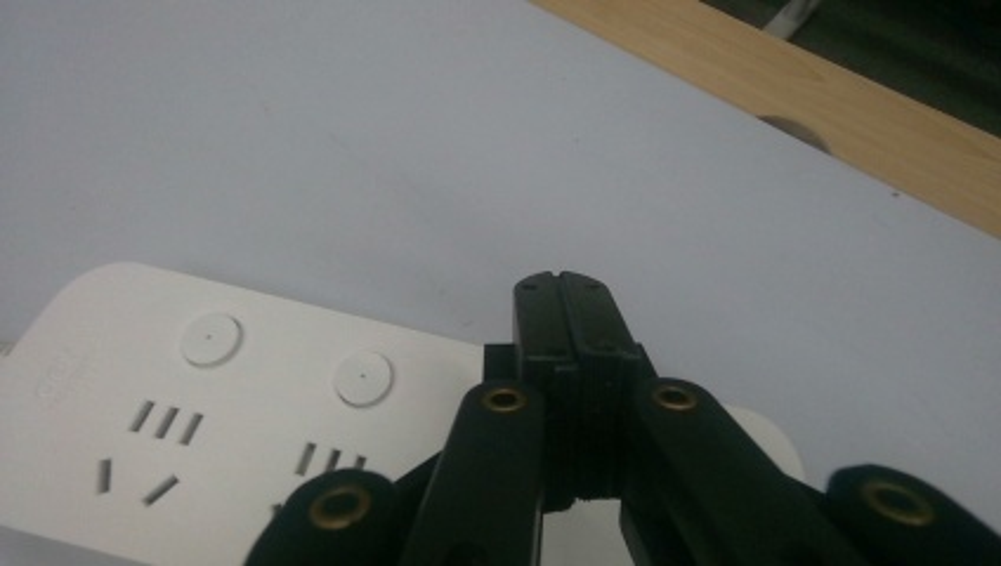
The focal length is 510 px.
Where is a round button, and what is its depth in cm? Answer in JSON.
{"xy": [213, 336], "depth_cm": 13.2}
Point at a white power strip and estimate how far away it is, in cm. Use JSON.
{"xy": [197, 390], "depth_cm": 12.6}
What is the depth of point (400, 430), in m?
0.125
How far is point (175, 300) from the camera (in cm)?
13.7
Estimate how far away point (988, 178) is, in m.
0.231
